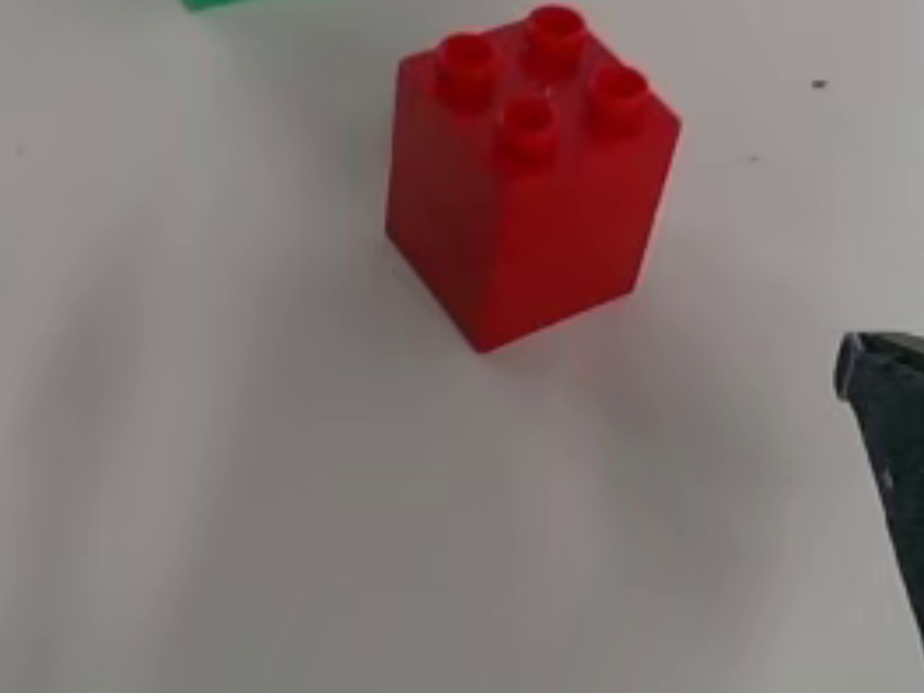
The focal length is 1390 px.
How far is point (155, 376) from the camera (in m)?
0.204
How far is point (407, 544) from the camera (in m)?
0.186
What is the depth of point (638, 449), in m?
0.197
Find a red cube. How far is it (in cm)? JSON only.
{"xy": [533, 145], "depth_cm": 18.4}
